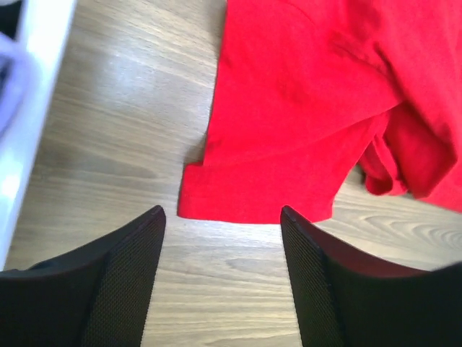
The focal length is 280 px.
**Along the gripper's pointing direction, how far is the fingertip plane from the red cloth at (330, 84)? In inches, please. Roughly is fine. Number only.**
5

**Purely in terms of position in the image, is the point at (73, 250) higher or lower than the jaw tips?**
lower

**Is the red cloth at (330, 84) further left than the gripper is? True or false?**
false

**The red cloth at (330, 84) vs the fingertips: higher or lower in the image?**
higher

